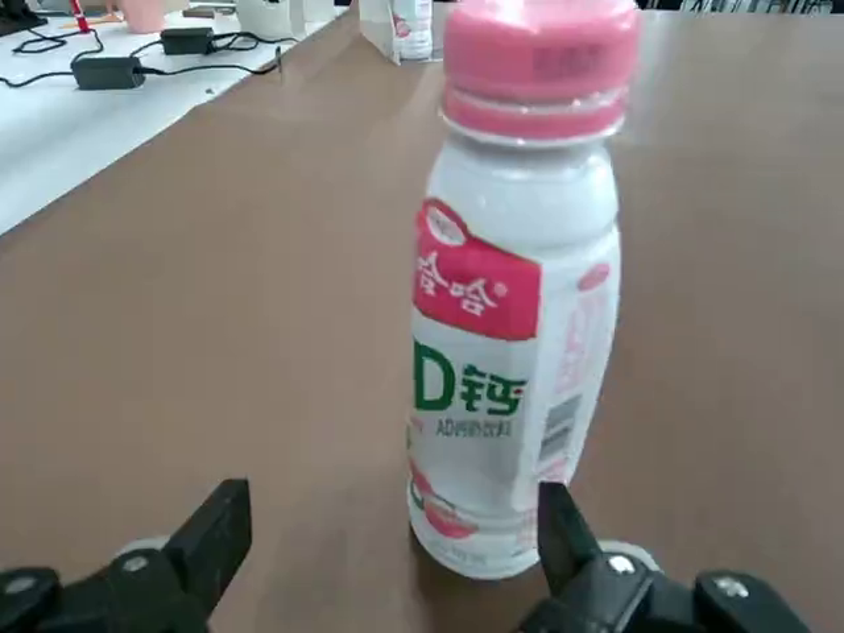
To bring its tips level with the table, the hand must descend 79 millimetres.
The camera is 220 millimetres above the table.
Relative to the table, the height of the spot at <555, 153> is 176 millimetres.
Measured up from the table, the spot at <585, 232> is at 159 millimetres.
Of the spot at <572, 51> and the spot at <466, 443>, the spot at <572, 51> is higher.
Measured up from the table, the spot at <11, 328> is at 0 millimetres.
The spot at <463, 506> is 54 millimetres above the table.
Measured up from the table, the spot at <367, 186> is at 0 millimetres.
